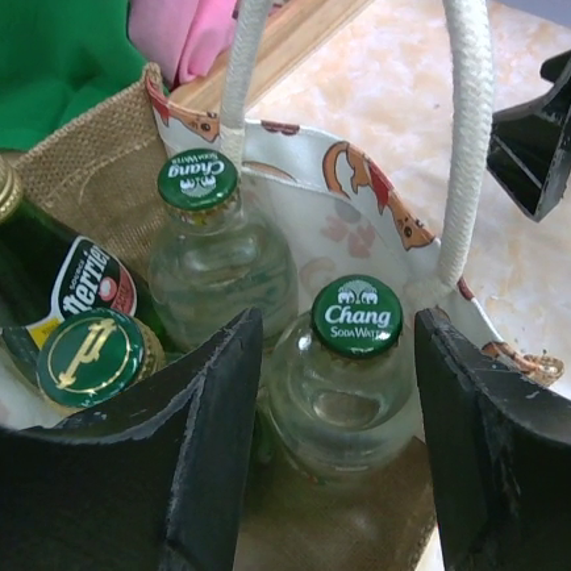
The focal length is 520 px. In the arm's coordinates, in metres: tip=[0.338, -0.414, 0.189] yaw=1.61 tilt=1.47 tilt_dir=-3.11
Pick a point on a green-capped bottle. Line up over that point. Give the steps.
Green-capped bottle: pixel (44, 274)
Where the gripper would land: (338, 322)
Error right in the image ≈ -0.105 m
Error up in the image ≈ 0.027 m
Image right, in the arm's axes = (cos(yaw), sin(yaw)) = (cos(1.61), sin(1.61)) = (-0.039, 0.999)
Image up, in the arm's axes = (-sin(yaw), cos(yaw)) = (-0.999, -0.039)
Move = error right × image right + error up × image up = -0.105 × (-0.039, 0.999) + 0.027 × (-0.999, -0.039) = (-0.023, -0.106) m
Target = tip + move = (0.338, -0.414) + (-0.023, -0.106) = (0.315, -0.520) m
Length of the move = √((-0.023)² + (-0.106)²) = 0.108 m
Lined up before the move (within 0.02 m)? 0.108 ≥ 0.02, so no
